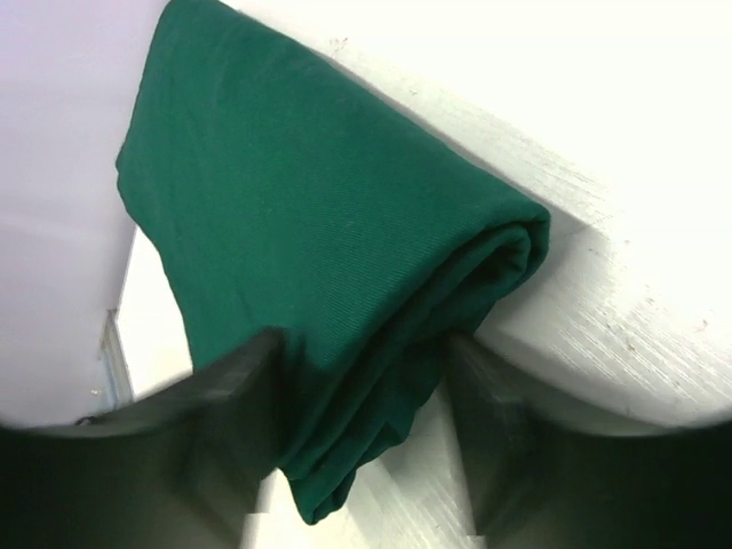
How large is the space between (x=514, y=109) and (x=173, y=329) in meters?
0.352

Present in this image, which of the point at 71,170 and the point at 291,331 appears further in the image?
the point at 71,170

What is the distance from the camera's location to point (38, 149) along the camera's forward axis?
0.468 metres

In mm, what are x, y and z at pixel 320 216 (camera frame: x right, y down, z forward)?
(-13, -17, 138)

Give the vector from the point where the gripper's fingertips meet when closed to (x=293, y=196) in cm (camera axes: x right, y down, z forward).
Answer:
(-2.1, -4.4, 0.1)

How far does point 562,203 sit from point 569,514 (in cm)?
9.6

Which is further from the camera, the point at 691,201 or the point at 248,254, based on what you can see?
the point at 248,254

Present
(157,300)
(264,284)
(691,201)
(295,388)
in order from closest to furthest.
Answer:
(691,201) → (295,388) → (264,284) → (157,300)

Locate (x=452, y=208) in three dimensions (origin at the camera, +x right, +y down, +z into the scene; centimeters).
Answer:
(2.2, -1.6, 11.1)

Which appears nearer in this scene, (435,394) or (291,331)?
(291,331)

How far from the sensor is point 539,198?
0.139 meters

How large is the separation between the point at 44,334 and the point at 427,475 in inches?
24.03

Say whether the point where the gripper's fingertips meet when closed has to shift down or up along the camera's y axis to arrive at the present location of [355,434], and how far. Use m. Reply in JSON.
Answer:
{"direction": "down", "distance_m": 0.030}

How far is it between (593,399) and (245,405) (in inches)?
3.65

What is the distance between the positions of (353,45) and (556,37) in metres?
0.110

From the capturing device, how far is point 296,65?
18.1 centimetres

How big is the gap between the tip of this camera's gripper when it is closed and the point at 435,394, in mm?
43

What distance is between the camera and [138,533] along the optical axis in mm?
62

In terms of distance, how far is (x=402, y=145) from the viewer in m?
0.131

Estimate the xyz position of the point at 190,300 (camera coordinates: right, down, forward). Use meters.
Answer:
(-0.086, 0.014, 0.224)

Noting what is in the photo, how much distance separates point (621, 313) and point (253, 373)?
9.7 centimetres

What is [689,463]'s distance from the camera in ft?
0.130

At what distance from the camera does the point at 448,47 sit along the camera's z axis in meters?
0.171

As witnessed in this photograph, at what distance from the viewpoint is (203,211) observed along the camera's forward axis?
0.211 m

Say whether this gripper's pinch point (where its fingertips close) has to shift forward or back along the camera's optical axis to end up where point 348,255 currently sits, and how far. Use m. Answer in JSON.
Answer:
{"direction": "back", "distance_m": 0.023}

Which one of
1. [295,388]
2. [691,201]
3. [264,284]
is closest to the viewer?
[691,201]

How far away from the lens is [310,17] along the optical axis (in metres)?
0.251
